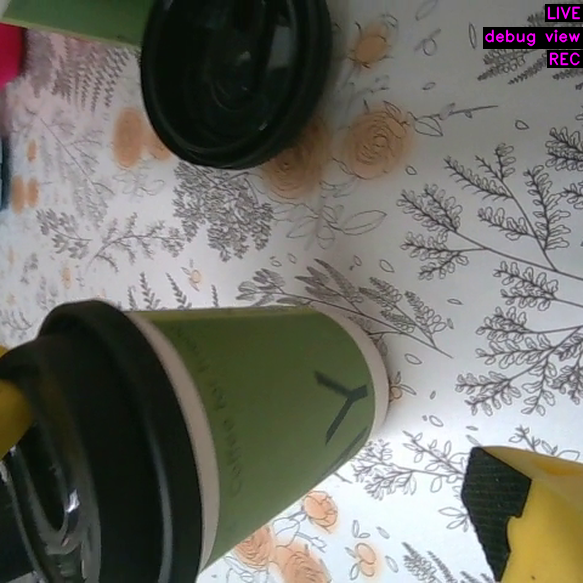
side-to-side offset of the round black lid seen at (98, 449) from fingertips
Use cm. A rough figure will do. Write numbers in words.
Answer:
left by three centimetres
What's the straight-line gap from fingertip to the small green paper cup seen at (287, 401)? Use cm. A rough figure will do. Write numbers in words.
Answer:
four centimetres
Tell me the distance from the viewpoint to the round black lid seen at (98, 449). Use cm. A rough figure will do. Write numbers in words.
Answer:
ten centimetres
